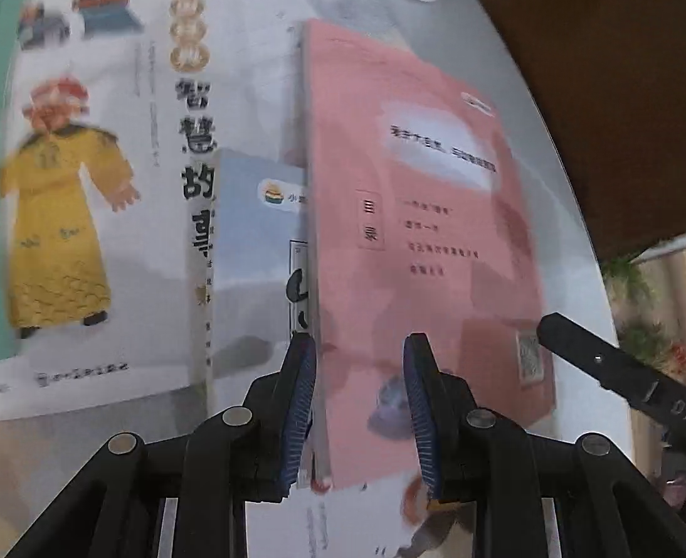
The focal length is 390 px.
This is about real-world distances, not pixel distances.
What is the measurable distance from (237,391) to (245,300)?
34mm

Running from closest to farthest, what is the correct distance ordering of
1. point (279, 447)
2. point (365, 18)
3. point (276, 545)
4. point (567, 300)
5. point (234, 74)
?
point (279, 447) → point (276, 545) → point (234, 74) → point (365, 18) → point (567, 300)

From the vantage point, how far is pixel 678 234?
227 millimetres

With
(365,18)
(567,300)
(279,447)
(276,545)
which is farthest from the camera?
(567,300)

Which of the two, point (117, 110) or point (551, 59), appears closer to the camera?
point (117, 110)

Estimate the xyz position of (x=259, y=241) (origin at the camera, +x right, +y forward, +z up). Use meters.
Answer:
(-0.032, 0.146, 0.014)

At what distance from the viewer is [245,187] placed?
149mm

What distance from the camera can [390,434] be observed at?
15.5cm

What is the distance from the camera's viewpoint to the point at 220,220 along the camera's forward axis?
0.140 metres

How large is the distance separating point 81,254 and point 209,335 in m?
0.056

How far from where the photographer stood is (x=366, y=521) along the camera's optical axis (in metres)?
0.145

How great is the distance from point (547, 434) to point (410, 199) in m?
0.173

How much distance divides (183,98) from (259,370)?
0.121m

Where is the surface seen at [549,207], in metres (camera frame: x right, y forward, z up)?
(0.159, 0.263, 0.053)

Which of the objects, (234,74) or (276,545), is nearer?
(276,545)

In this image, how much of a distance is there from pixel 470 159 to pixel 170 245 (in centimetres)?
17.7

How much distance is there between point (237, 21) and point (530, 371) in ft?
0.861

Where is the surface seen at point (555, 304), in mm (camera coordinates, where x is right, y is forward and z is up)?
(148, 240, -20)

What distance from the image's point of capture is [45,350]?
0.104 meters

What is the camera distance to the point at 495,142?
0.788 ft

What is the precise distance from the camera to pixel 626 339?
1.220m

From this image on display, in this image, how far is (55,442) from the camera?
10.1 cm

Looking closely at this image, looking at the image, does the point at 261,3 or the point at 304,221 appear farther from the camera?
the point at 261,3
